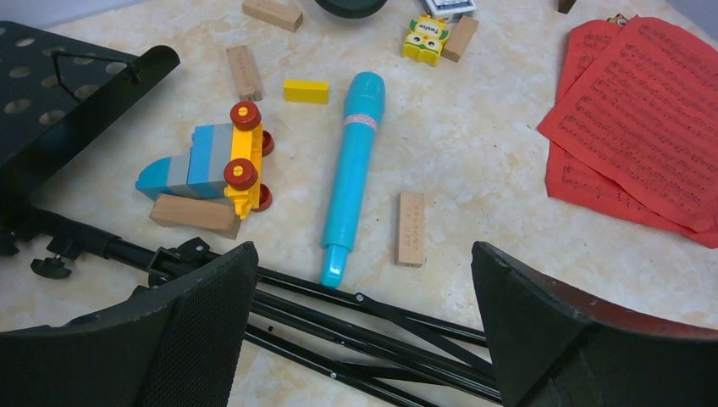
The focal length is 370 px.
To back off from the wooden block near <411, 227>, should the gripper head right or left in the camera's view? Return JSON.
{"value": "left"}
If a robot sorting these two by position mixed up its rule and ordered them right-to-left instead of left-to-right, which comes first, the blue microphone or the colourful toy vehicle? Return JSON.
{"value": "the blue microphone"}
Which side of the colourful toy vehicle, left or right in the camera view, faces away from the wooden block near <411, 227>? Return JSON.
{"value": "left"}
